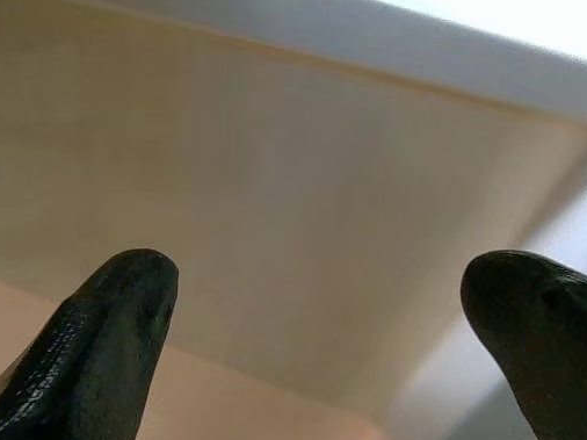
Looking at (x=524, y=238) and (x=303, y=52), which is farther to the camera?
(x=524, y=238)

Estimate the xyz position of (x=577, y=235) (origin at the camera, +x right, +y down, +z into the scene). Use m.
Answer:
(0.203, 0.011, 0.336)

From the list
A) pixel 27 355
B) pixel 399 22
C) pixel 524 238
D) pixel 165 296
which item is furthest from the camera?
pixel 524 238

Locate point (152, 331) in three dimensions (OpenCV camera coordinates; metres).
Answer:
(-0.027, 0.022, 0.089)

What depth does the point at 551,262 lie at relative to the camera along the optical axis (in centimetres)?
8.6

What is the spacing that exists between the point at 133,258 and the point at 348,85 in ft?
0.585

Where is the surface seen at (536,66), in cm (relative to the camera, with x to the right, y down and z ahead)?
(12.6, -7.9, 24.6)

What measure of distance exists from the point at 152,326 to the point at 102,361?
2.4 centimetres

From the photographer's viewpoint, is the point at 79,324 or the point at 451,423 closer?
the point at 79,324

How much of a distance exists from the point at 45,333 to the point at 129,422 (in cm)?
2.3

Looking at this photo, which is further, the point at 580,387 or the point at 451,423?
the point at 451,423

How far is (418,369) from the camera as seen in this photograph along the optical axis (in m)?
0.463

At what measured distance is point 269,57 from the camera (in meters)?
0.224

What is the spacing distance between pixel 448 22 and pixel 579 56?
0.086m

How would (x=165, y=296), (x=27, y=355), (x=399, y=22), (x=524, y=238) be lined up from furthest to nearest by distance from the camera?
(x=524, y=238) > (x=399, y=22) > (x=165, y=296) > (x=27, y=355)

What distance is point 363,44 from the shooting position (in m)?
0.221

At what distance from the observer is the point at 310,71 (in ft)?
0.755

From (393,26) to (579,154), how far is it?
18.1 centimetres

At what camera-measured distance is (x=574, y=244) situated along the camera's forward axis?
1.104ft

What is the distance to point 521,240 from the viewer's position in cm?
35.9

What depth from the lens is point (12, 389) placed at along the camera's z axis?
57 mm

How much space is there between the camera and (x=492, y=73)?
0.802 feet
